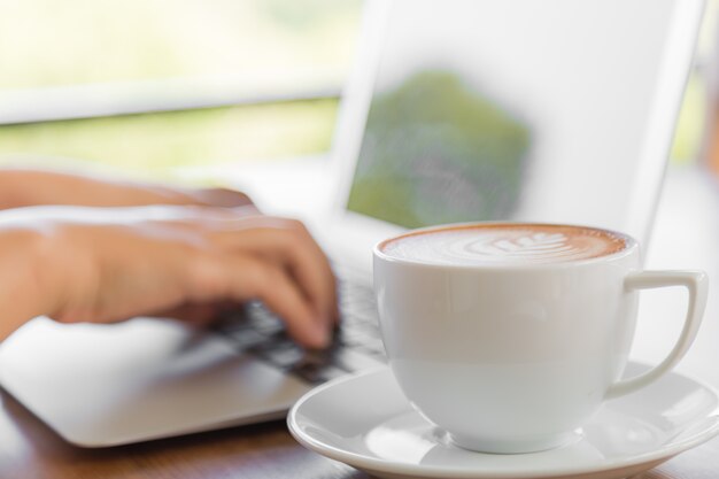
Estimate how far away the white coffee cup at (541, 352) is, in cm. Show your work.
Opposite edges: (378, 317), (702, 317)
Actual size ~ 11.2 cm
Size in pixels = 702 - 378 = 324 px
Focal length ~ 2100 px
Distance = focal length * actual size / size in pixels = 2100 * 11.2 / 324 = 72.6 cm
